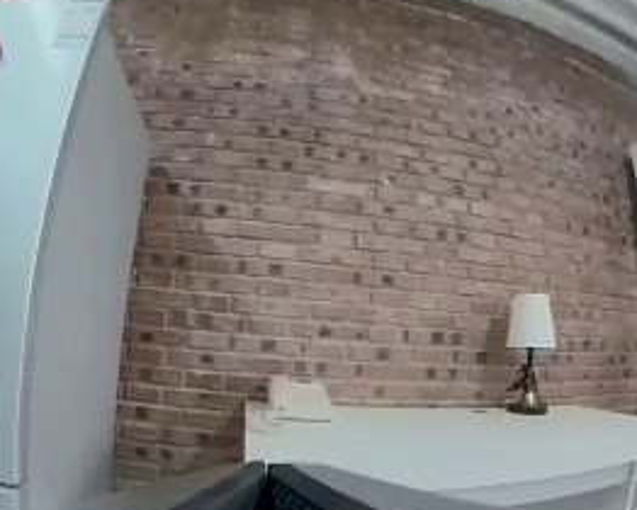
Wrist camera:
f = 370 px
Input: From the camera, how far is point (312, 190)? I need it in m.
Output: 1.174 m, roughly.
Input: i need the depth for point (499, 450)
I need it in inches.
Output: Maybe 26.1 in.
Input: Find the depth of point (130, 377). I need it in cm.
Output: Its depth is about 92.8 cm.
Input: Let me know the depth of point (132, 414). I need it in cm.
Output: About 90.8 cm from the camera.
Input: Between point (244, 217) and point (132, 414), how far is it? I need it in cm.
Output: Around 68.4 cm.
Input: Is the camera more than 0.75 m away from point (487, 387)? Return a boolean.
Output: True
